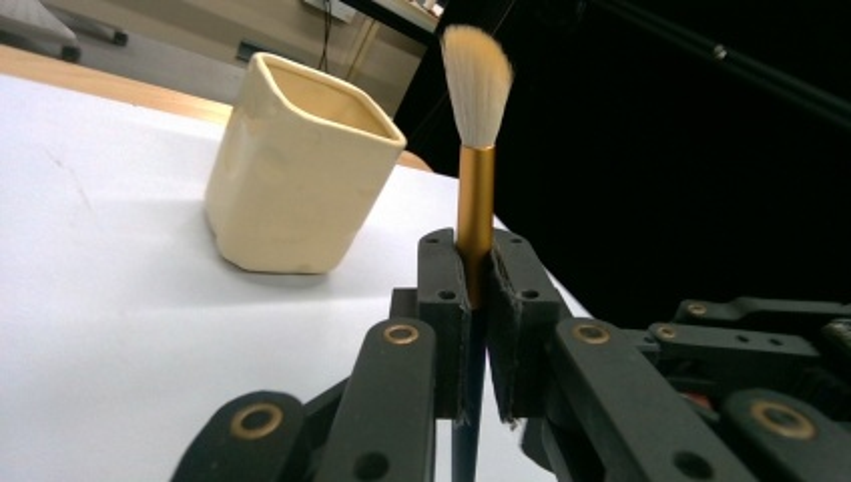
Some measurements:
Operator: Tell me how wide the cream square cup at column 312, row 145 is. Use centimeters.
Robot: Approx. 9.5 cm.
